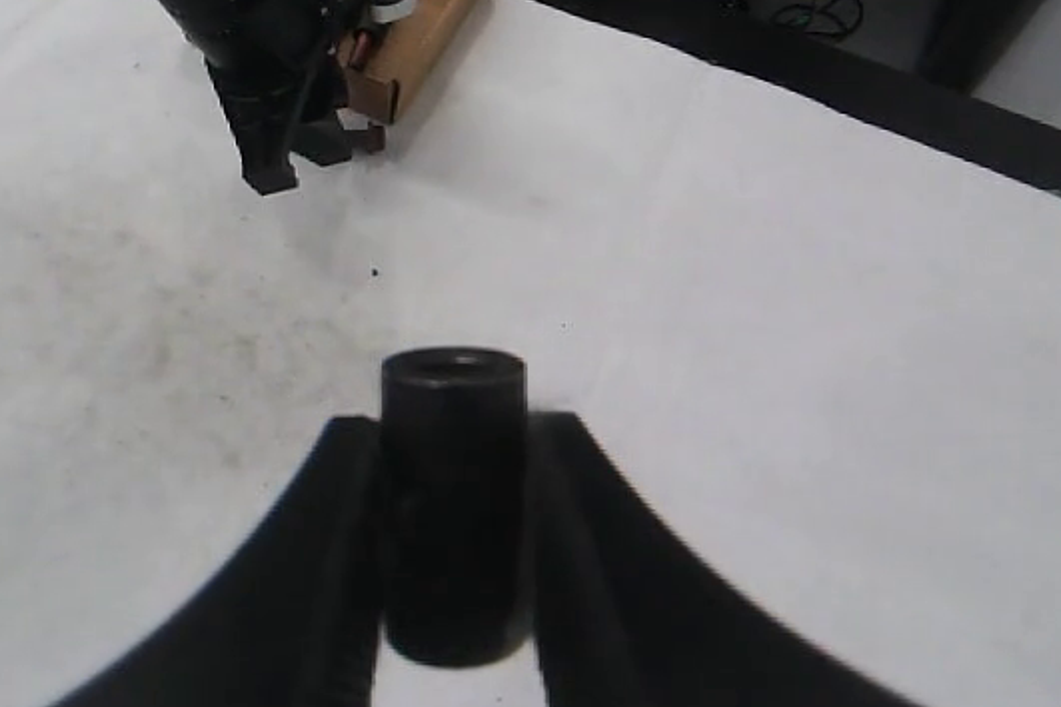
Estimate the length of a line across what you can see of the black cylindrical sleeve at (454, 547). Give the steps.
Real size ~ 3.6 cm
Opposite edges: (451, 348), (457, 667)
Size in the image = sqrt((457 - 451)**2 + (667 - 348)**2) = 319 px
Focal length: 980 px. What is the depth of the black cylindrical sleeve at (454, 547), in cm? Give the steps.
Distance from the camera = focal length * real size / size in the image = 980 * 3.6 / 319 = 11.1 cm
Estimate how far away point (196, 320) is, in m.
0.52
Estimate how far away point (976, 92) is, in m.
1.54
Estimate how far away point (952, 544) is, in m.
0.49
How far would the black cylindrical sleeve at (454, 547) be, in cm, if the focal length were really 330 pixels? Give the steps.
Distance from the camera = focal length * real size / size in the image = 330 * 3.6 / 319 = 3.7 cm
